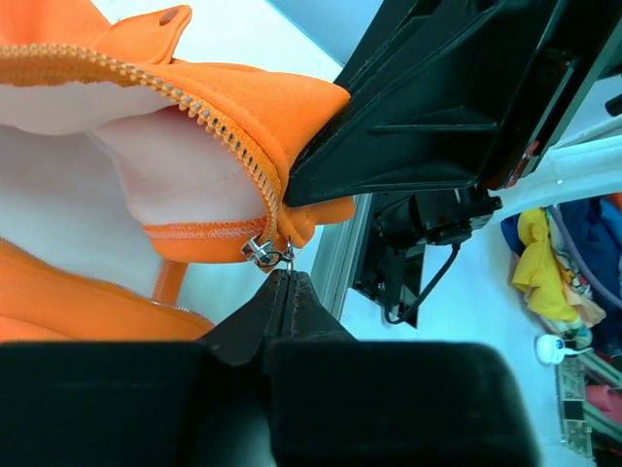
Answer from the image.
In camera coordinates, the zipper teeth located at (219, 131) has a depth of 100 millimetres.
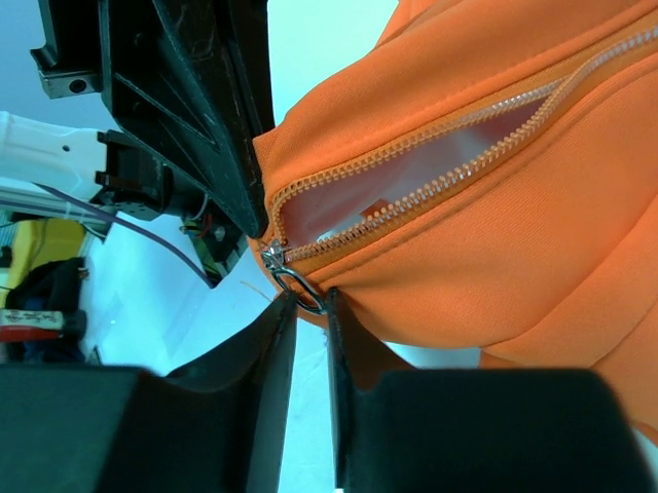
In camera coordinates, the surface at (494, 76) has a depth of 118 millimetres.
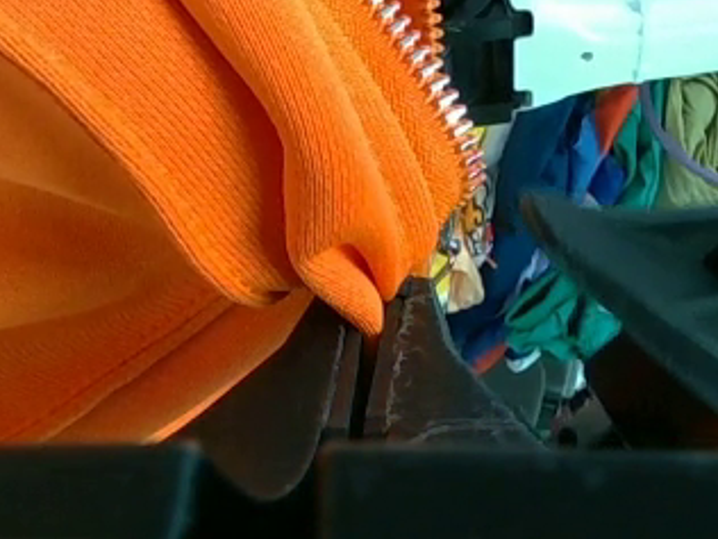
In camera coordinates, the surface at (87, 251) has a depth of 141 millimetres.
